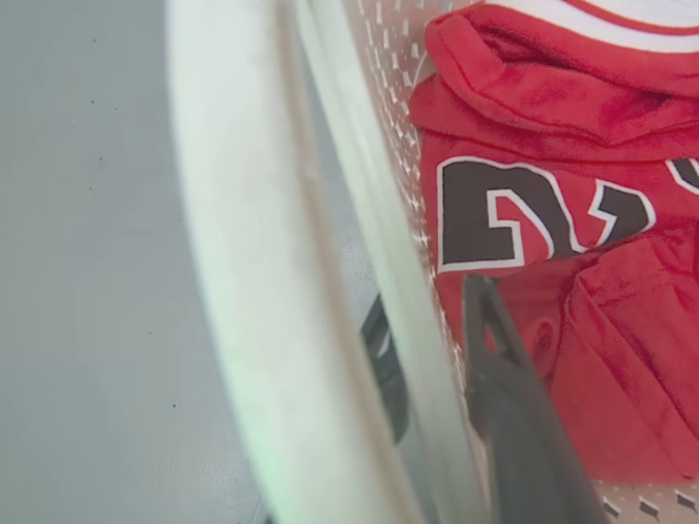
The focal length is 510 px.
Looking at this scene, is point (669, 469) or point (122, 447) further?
point (122, 447)

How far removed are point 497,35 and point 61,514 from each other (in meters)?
0.293

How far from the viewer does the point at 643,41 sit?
6.80 inches

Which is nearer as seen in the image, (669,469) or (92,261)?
(669,469)

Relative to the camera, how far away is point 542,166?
0.196 metres

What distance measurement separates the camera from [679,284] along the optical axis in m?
0.184

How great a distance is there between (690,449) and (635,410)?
0.024 meters

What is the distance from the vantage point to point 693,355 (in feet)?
0.578

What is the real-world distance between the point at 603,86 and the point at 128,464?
267 mm

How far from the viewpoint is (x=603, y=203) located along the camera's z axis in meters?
0.189

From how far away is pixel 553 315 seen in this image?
19.9cm

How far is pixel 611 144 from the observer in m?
0.183

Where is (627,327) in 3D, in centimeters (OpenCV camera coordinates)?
(11.0, 2.7, 18.8)

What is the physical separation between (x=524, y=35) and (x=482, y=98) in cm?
2.9

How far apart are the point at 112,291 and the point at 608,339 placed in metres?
0.223

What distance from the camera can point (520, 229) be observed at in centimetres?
19.2

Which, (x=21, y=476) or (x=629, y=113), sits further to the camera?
(x=21, y=476)

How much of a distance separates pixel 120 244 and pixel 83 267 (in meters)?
0.021

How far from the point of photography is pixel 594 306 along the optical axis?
0.628ft

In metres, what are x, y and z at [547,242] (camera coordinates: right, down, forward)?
(0.077, -0.008, 0.190)

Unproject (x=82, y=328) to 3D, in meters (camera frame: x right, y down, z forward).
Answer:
(-0.123, 0.031, 0.264)
